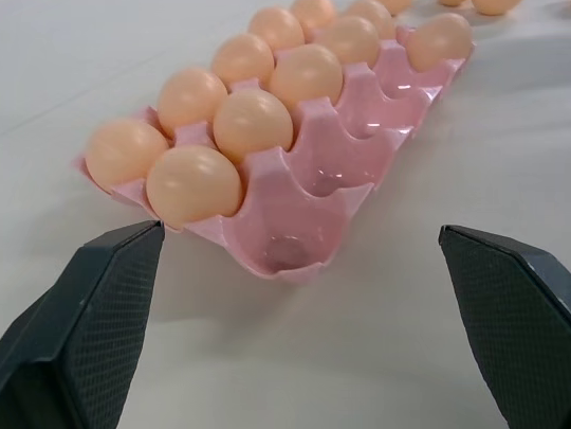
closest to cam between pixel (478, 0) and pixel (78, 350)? pixel (78, 350)
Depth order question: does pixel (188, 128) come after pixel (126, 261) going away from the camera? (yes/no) Yes.
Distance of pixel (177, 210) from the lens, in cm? 15.4
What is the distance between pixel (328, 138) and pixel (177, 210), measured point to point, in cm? 7.3
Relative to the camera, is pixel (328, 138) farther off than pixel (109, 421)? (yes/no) Yes.
